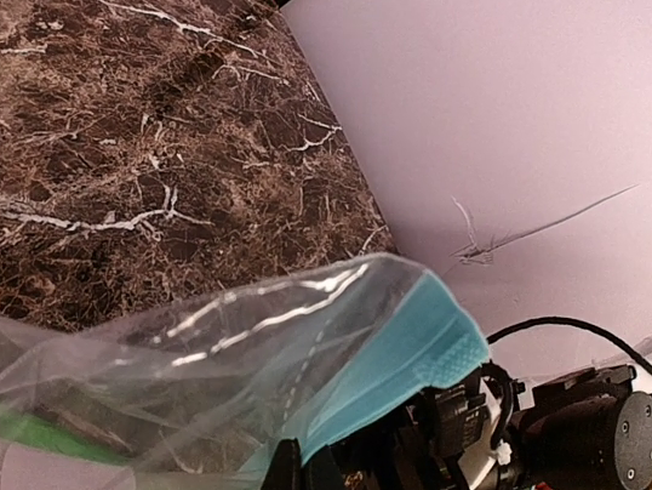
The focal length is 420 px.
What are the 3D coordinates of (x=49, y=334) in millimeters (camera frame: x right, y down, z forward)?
(-171, 57, 214)

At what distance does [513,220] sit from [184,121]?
1.718 ft

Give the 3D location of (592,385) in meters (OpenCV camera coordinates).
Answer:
(0.196, 0.102, 0.251)

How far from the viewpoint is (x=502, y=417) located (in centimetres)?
16.9

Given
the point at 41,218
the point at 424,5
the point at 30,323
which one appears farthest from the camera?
the point at 424,5

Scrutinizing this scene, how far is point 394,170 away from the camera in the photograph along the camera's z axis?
719mm

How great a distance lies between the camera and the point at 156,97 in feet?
1.179

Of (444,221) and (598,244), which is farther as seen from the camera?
(444,221)

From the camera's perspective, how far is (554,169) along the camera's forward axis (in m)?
0.588

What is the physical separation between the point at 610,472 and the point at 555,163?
53.8cm

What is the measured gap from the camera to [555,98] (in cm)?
55.7

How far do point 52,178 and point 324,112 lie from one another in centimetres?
45.9

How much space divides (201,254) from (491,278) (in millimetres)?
518

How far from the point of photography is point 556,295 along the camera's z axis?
2.064 feet

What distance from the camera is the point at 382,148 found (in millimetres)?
720

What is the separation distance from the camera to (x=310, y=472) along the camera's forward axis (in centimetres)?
7.9

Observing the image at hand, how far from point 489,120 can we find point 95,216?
58.5 centimetres

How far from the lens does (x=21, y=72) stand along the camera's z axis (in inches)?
9.63

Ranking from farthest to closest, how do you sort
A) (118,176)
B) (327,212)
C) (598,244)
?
1. (598,244)
2. (327,212)
3. (118,176)

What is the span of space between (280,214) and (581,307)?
52.9 centimetres

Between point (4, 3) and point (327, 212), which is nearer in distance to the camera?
point (4, 3)

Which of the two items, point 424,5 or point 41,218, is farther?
point 424,5

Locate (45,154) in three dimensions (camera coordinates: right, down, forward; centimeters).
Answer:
(-20.4, -6.5, 25.0)
